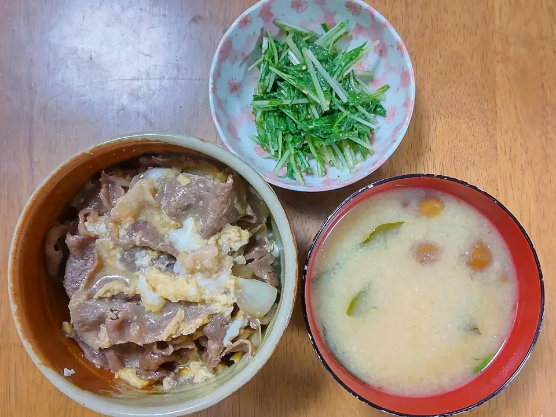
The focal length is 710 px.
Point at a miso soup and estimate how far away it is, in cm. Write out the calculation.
Position in the image: (414, 291)
Endpoints: (381, 194), (447, 390)
Size in the image = sqrt((447 - 381)^2 + (390 - 194)^2) = 207 px
True size: about 10.8 cm
Distance = focal length * true size / size in the image = 710 * 10.8 / 207 = 37.0 cm
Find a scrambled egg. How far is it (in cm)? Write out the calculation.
Position in the image: (172, 286)
Endpoints: (143, 274), (200, 296)
Size in the image = sqrt((200 - 143)^2 + (296 - 274)^2) = 61 px
True size: about 2.8 cm
Distance = focal length * true size / size in the image = 710 * 2.8 / 61 = 32.6 cm
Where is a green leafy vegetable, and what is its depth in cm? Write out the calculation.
Position in the image: (313, 101)
Endpoints: (303, 28), (324, 175)
Size in the image = sqrt((324 - 303)^2 + (175 - 28)^2) = 148 px
True size: about 8.2 cm
Distance = focal length * true size / size in the image = 710 * 8.2 / 148 = 39.3 cm
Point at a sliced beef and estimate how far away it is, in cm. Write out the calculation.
Position in the image: (128, 320)
Endpoints: (73, 324), (214, 312)
Size in the image = sqrt((214 - 73)^2 + (324 - 312)^2) = 142 px
True size: about 6.5 cm
Distance = focal length * true size / size in the image = 710 * 6.5 / 142 = 32.5 cm
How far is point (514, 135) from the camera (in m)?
0.397
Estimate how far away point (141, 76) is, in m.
0.398
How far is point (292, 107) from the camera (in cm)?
38.8
